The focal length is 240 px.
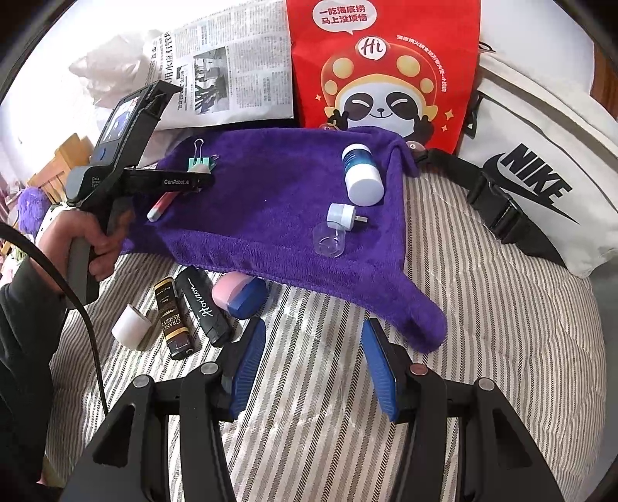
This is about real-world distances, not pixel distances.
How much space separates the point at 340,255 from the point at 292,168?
147 millimetres

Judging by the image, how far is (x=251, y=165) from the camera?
29.4 cm

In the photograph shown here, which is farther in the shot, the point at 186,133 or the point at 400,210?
the point at 186,133

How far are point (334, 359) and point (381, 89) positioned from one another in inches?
11.47

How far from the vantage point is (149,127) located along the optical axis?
0.460 ft

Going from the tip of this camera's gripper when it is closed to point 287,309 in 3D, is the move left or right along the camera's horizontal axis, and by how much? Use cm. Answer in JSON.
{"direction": "left", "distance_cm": 2.1}

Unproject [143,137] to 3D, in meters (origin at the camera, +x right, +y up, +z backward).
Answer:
(-0.142, 0.104, -0.139)

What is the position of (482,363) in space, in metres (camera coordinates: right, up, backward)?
(0.128, -0.077, -0.136)

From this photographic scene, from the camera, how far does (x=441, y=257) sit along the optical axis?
7.74 inches

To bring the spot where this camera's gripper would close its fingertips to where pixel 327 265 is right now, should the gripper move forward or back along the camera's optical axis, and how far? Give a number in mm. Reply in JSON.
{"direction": "forward", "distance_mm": 26}

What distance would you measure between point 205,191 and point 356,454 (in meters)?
0.310

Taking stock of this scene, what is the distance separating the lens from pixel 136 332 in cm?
14.9

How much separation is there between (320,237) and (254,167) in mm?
154

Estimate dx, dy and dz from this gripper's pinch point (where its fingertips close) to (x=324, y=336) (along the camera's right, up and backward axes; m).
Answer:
(0.006, -0.015, -0.033)

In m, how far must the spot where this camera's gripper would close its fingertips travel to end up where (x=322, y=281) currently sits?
0.043

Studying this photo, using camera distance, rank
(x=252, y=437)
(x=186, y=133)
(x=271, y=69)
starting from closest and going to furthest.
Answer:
(x=252, y=437) < (x=271, y=69) < (x=186, y=133)

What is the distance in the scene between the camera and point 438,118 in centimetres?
23.1

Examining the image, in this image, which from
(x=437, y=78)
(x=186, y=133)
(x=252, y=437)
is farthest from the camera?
(x=186, y=133)

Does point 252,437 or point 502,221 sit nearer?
point 252,437

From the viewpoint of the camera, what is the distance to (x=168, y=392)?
64 millimetres

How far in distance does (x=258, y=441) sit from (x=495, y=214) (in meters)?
0.297

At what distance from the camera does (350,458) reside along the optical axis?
0.364 feet

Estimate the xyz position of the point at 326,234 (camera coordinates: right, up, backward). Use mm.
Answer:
(12, 25, -212)

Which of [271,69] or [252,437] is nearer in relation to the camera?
[252,437]

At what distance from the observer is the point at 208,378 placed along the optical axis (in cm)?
6.9

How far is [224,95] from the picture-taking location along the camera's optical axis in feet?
0.854

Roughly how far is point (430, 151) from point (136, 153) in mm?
328
